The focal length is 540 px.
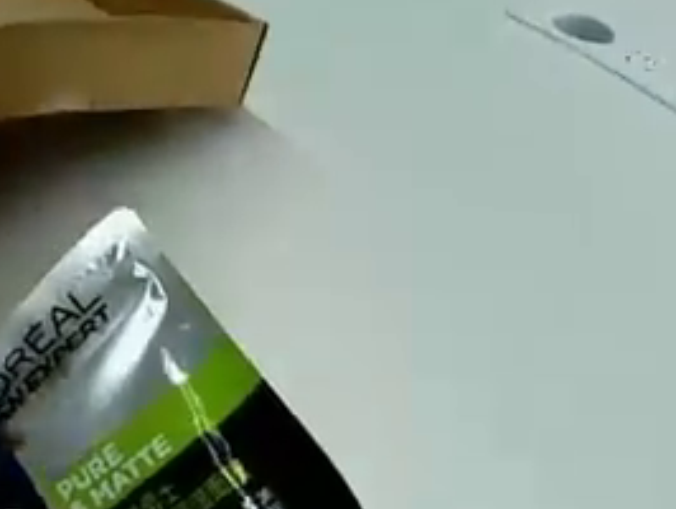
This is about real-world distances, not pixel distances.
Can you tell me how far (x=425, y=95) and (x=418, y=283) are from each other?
113mm

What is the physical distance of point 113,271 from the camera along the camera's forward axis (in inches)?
5.88

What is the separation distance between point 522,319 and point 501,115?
113 mm

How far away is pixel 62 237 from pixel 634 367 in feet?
0.735

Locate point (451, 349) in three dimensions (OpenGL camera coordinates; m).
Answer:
(0.035, -0.029, -0.162)

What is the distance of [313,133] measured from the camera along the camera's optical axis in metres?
0.234

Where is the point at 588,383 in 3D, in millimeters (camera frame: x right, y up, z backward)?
(78, -39, -152)

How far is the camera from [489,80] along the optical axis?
0.258 meters

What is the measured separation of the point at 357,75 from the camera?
263 millimetres

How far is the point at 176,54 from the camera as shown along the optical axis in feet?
0.624

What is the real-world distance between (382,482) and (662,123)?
22.7 cm

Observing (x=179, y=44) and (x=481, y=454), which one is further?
(x=179, y=44)

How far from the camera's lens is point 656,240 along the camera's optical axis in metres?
0.187

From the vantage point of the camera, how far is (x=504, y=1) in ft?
1.065

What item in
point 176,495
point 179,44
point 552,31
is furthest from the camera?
point 552,31

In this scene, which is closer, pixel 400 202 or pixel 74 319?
pixel 74 319

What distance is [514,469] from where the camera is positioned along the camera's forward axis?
0.137m

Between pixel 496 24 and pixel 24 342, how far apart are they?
29.9 centimetres

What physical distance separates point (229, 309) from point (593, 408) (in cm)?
12.2

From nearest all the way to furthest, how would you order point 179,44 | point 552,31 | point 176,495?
1. point 176,495
2. point 179,44
3. point 552,31

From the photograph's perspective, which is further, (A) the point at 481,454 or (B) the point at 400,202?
(B) the point at 400,202

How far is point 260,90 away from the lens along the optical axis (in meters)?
0.260

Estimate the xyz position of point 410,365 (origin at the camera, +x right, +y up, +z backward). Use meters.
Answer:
(0.022, -0.034, -0.160)
